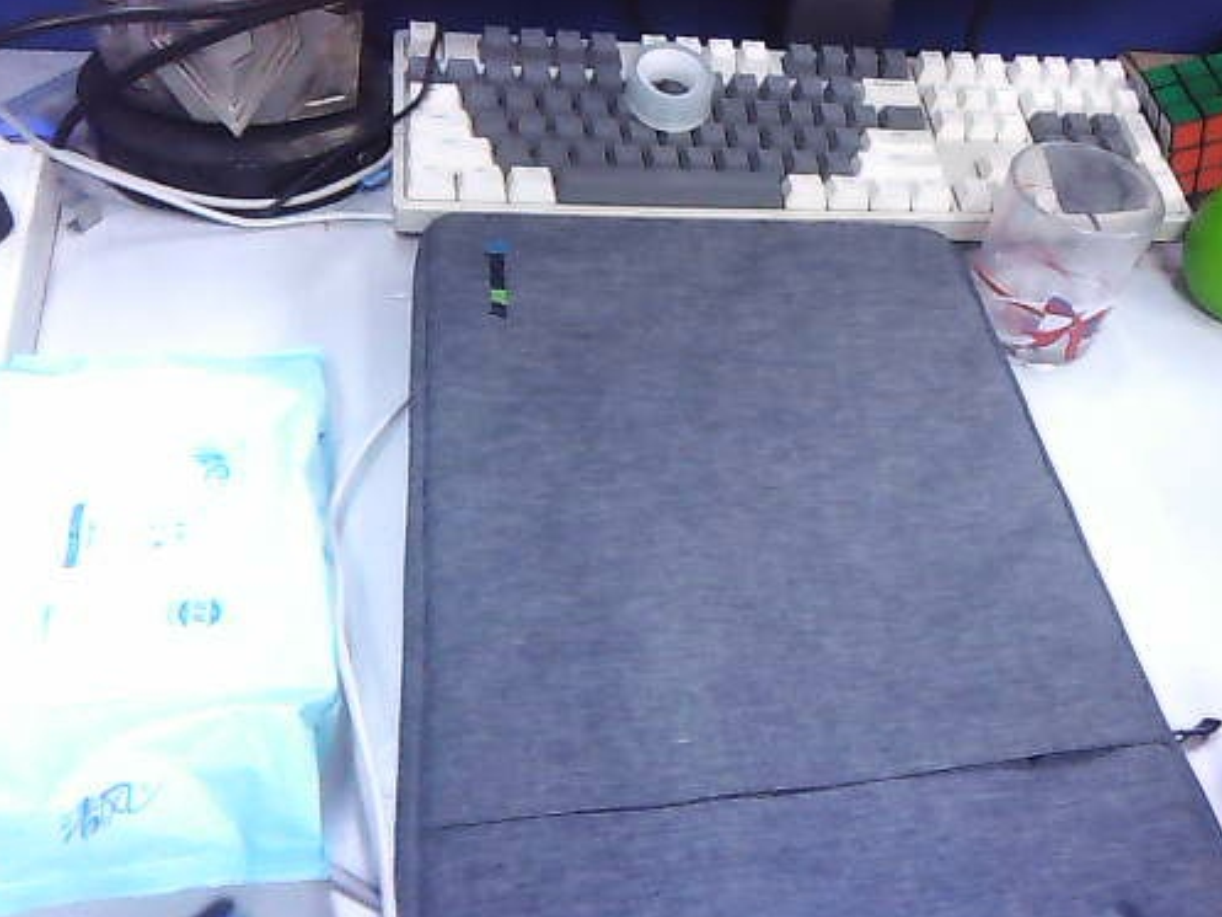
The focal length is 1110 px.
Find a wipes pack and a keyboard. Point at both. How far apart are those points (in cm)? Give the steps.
Wipes pack: at (153, 640), depth ≈ 34.1 cm
Keyboard: at (815, 133), depth ≈ 61.3 cm
Difference in the image plane ≈ 31.6 cm
Depth difference = 61.3 − 34.1 = 27.2 cm
Total distance = √(difference in the image plane² + depth difference²) = √(31.6² + 27.2²) = 41.7 cm
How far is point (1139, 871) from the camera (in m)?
0.38
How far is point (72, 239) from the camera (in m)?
0.52
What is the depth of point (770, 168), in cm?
59.2
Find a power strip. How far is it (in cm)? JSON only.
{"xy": [6, 271], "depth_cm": 45.7}
